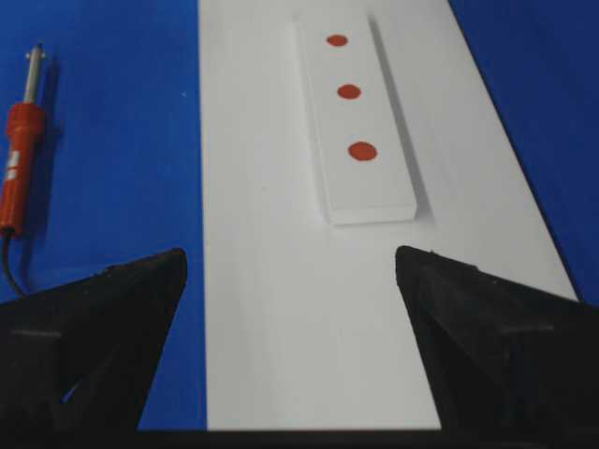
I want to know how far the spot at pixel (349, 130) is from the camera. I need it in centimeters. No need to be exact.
Estimated at 43 cm.
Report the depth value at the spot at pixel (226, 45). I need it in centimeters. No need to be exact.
Roughly 51 cm.
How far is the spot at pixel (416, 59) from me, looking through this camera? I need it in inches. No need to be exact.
About 20 in from the camera.
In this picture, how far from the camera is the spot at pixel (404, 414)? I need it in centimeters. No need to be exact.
It's 32 cm away.
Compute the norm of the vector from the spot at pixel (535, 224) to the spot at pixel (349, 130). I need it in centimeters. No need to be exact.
About 14 cm, straight-line.
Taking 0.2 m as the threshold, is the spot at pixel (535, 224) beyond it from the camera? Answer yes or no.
Yes.
